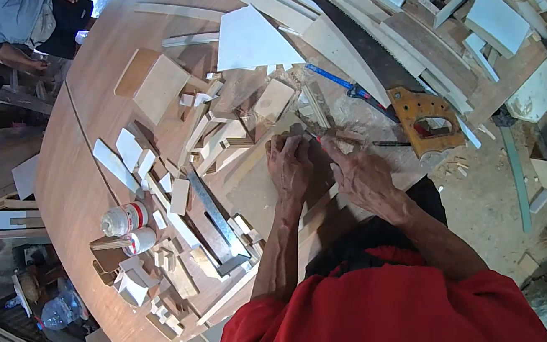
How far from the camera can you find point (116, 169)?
72.8cm

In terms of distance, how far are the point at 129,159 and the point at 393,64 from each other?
2.240 feet

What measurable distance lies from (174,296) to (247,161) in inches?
19.47

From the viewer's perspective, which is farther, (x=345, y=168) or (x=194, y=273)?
(x=194, y=273)

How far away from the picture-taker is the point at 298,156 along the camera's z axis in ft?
1.557

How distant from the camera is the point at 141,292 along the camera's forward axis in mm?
653

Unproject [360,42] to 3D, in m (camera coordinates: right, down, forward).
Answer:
(0.155, -0.247, 0.422)

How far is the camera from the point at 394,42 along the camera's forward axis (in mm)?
407

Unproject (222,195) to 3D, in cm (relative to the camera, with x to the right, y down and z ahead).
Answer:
(-11.9, 5.7, 59.4)

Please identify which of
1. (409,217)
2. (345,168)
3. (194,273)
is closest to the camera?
(409,217)

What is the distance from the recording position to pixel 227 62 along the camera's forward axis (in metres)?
0.547

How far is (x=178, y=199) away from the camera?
0.619 meters

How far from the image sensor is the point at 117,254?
70.0cm

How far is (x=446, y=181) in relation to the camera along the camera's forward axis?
3.556ft

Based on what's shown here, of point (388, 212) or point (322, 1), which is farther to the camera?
point (322, 1)

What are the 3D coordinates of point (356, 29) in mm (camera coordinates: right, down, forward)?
(150, -275, 422)

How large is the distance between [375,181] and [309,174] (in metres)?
0.129

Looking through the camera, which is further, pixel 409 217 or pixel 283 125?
pixel 283 125

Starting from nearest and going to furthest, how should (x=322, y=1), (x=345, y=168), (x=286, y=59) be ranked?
(x=345, y=168) < (x=322, y=1) < (x=286, y=59)

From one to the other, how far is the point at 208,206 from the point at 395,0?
0.641 metres

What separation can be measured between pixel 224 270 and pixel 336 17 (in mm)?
620

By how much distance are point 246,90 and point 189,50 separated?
22.4 cm

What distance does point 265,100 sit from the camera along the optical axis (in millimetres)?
540
